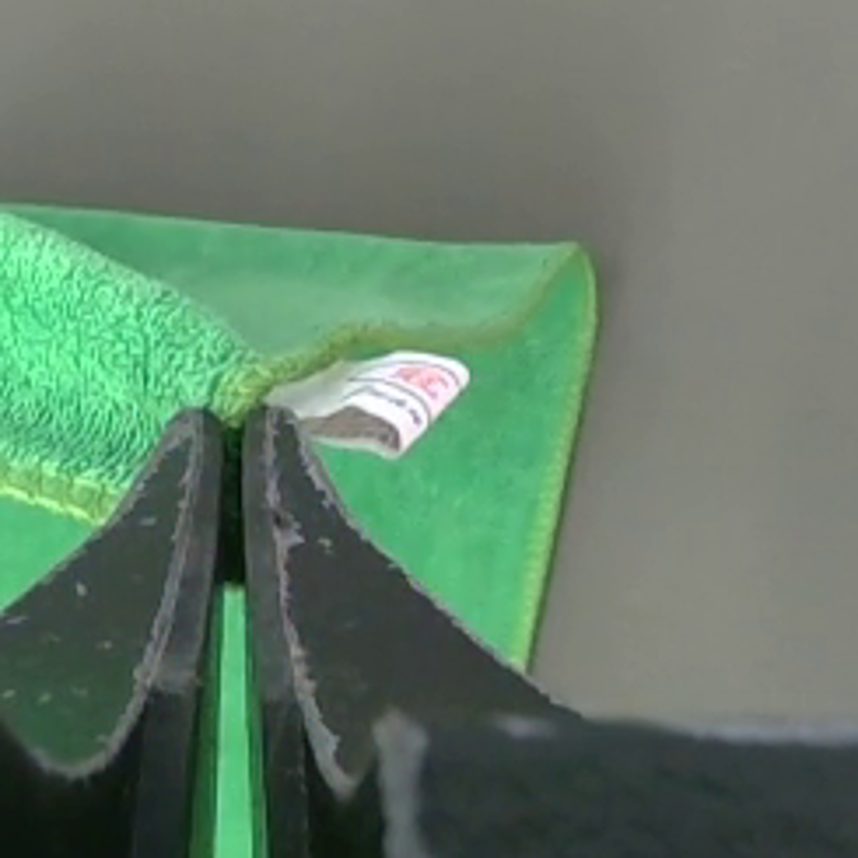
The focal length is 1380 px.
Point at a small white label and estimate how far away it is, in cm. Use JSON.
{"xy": [379, 407], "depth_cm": 16.2}
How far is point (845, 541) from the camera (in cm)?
33.1
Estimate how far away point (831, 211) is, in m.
0.36
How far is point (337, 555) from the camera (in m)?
0.10
